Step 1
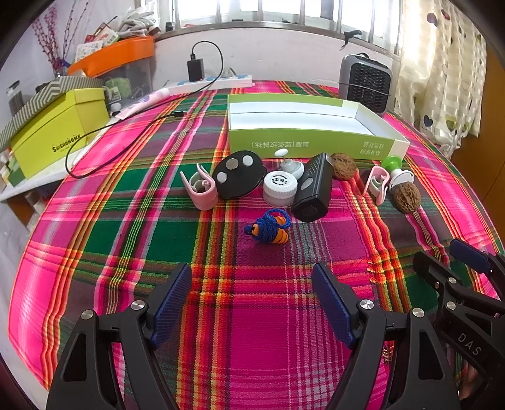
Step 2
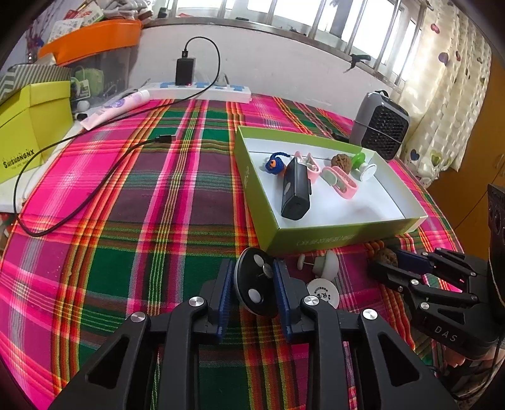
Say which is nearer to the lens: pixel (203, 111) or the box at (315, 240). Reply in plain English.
Between the box at (315, 240) and pixel (203, 111), the nearer to the camera turns out to be the box at (315, 240).
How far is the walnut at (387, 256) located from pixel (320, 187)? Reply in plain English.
The distance separating the walnut at (387, 256) and pixel (320, 187) is roughly 11.0 cm.
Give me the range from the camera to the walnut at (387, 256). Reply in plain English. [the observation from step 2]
From the lens, the walnut at (387, 256) is about 14.3 cm away.
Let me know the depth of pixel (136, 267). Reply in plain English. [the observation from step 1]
The picture puts pixel (136, 267) at a depth of 12.0 cm.
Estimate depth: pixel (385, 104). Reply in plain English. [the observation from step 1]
Pixel (385, 104) appears at a camera distance of 28.7 cm.
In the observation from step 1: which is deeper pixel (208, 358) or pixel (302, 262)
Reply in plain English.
As for pixel (208, 358) and pixel (302, 262), the farther away is pixel (302, 262).
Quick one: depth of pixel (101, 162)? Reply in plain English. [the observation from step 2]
Measured from the camera, pixel (101, 162) is 17.3 cm away.
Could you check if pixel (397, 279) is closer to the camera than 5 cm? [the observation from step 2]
No.
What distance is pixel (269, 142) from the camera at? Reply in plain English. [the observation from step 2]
Seen from the camera, pixel (269, 142) lies at a depth of 22.7 cm.
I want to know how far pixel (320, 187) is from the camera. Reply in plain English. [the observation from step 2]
Pixel (320, 187) appears at a camera distance of 21.7 cm.
